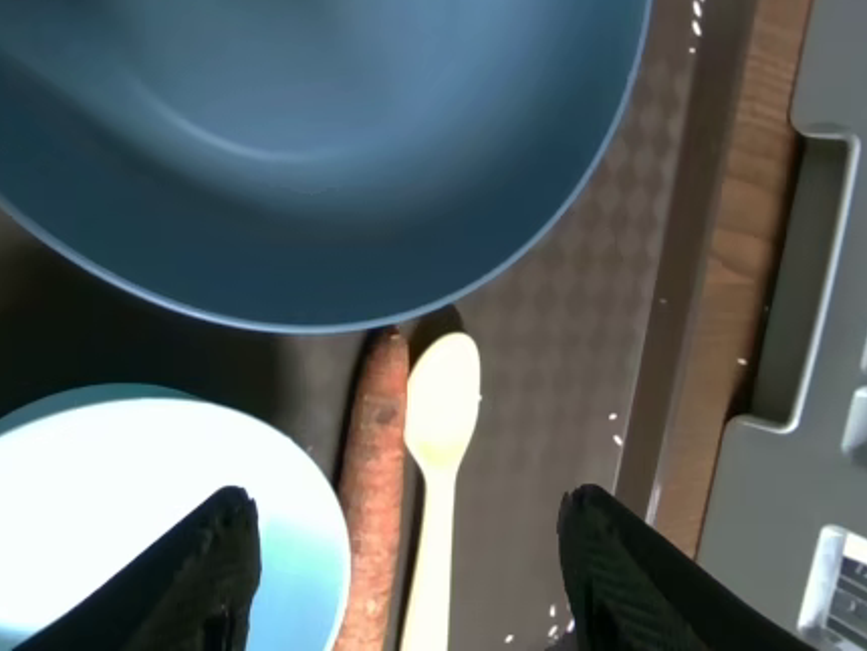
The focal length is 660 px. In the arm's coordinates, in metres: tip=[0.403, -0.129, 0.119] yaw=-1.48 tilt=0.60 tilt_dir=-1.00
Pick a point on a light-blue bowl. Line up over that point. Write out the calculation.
Light-blue bowl: pixel (79, 478)
Spot straight below the gripper: (192, 331)
Error right in the picture ≈ -0.034 m
Error up in the picture ≈ -0.039 m
Picture right, in the arm's axes = (cos(yaw), sin(yaw)) = (cos(-1.48), sin(-1.48)) = (0.091, -0.996)
Picture up, in the arm's axes = (-sin(yaw), cos(yaw)) = (0.996, 0.091)
Move = error right × picture right + error up × picture up = -0.034 × (0.091, -0.996) + (-0.039) × (0.996, 0.091) = (-0.042, 0.030) m
New position = tip + move = (0.403, -0.129) + (-0.042, 0.030) = (0.361, -0.099) m
Distance to move = √((-0.042)² + 0.030²) = 0.052 m
Lined up before the move (within 0.02 m)? 0.052 ≥ 0.02, so no
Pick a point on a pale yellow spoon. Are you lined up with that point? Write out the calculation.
Pale yellow spoon: pixel (442, 381)
Spot straight below the gripper: (192, 331)
Error right in the picture ≈ 0.084 m
Error up in the picture ≈ -0.026 m
Picture right, in the arm's axes = (cos(yaw), sin(yaw)) = (cos(-1.48), sin(-1.48)) = (0.091, -0.996)
Picture up, in the arm's axes = (-sin(yaw), cos(yaw)) = (0.996, 0.091)
Move = error right × picture right + error up × picture up = 0.084 × (0.091, -0.996) + (-0.026) × (0.996, 0.091) = (-0.018, -0.086) m
New position = tip + move = (0.403, -0.129) + (-0.018, -0.086) = (0.385, -0.215) m
Distance to move = √((-0.018)² + (-0.086)²) = 0.088 m
Lined up (within 0.02 m)? 0.088 ≥ 0.02, so no
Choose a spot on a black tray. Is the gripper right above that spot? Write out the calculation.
Black tray: pixel (57, 335)
Spot straight below the gripper: (192, 331)
Error right in the picture ≈ -0.036 m
Error up in the picture ≈ 0.003 m
Picture right, in the arm's axes = (cos(yaw), sin(yaw)) = (cos(-1.48), sin(-1.48)) = (0.091, -0.996)
Picture up, in the arm's axes = (-sin(yaw), cos(yaw)) = (0.996, 0.091)
Move = error right × picture right + error up × picture up = -0.036 × (0.091, -0.996) + 0.003 × (0.996, 0.091) = (0.000, 0.036) m
New position = tip + move = (0.403, -0.129) + (0.000, 0.036) = (0.403, -0.093) m
Distance to move = √(0.000² + 0.036²) = 0.036 m
Lined up (within 0.02 m)? 0.036 ≥ 0.02, so no
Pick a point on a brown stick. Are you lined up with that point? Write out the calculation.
Brown stick: pixel (369, 488)
Spot straight below the gripper: (192, 331)
Error right in the picture ≈ 0.051 m
Error up in the picture ≈ -0.056 m
Picture right, in the arm's axes = (cos(yaw), sin(yaw)) = (cos(-1.48), sin(-1.48)) = (0.091, -0.996)
Picture up, in the arm's axes = (-sin(yaw), cos(yaw)) = (0.996, 0.091)
Move = error right × picture right + error up × picture up = 0.051 × (0.091, -0.996) + (-0.056) × (0.996, 0.091) = (-0.051, -0.056) m
New position = tip + move = (0.403, -0.129) + (-0.051, -0.056) = (0.352, -0.185) m
Distance to move = √((-0.051)² + (-0.056)²) = 0.076 m
Lined up (within 0.02 m)? 0.076 ≥ 0.02, so no
